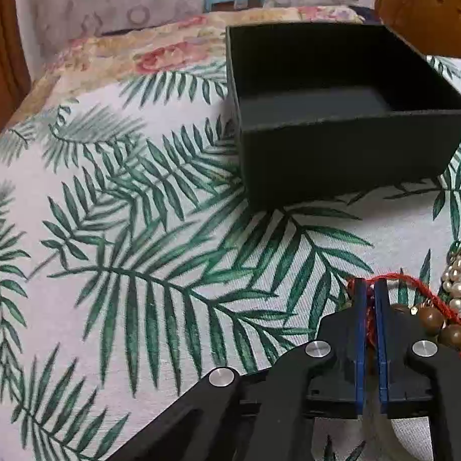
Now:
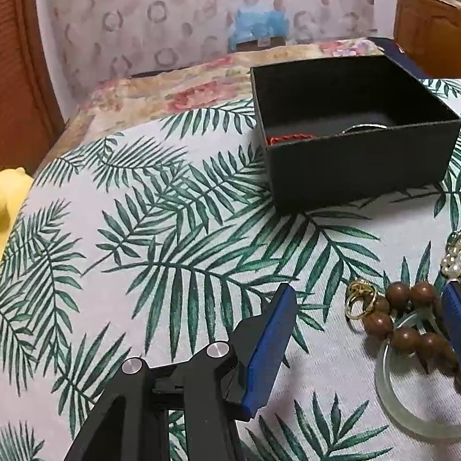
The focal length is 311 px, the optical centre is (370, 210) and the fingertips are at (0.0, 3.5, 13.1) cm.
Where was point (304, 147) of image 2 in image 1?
[294, 131]
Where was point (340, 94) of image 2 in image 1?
[327, 64]
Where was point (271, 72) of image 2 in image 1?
[246, 34]
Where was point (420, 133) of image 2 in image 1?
[429, 122]
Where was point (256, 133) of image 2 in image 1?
[227, 104]
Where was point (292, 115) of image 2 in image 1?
[270, 85]
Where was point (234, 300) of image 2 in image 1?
[200, 322]
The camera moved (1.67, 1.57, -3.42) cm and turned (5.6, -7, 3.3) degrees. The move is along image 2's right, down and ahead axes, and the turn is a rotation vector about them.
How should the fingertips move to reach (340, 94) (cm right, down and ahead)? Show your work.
In image 1: (327, 64)
Lens distortion: too large to triangulate
Depth by eye ≈ 27.6 cm
Right of the camera ≈ -2.8 cm
Down from the camera ≈ -10.9 cm
From the fingertips = (right, down, depth) − fingertips = (-2.8, -10.9, 27.6) − (0.0, 3.5, 13.1) = (-2.8, -14.4, 14.5) cm
Would closing now pinch that exact spot? no
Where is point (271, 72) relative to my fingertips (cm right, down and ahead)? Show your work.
In image 1: (246, 34)
Lens distortion: too large to triangulate
Depth by eye ≈ 23.8 cm
Right of the camera ≈ -8.5 cm
Down from the camera ≈ -11.9 cm
From the fingertips = (right, down, depth) − fingertips = (-8.5, -11.9, 23.8) − (0.0, 3.5, 13.1) = (-8.5, -15.4, 10.7) cm
Would closing now pinch that exact spot? no
